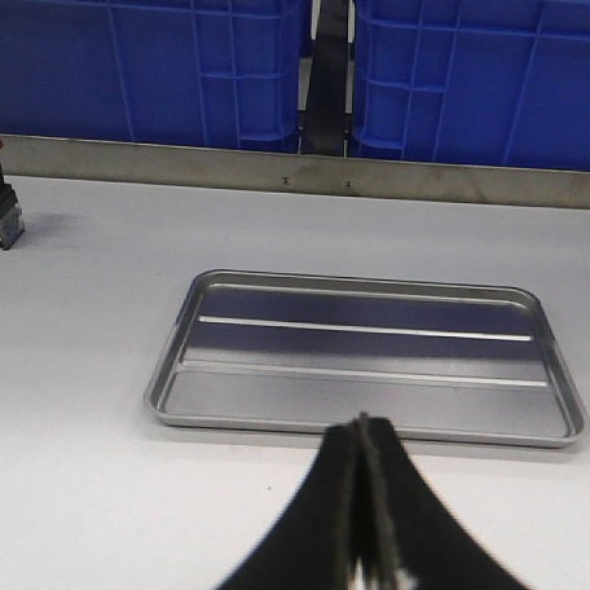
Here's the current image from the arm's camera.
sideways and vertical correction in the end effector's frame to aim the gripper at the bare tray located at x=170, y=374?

106 mm left and 99 mm down

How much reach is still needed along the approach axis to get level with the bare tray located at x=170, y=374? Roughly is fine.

226 mm

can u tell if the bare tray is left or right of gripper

left

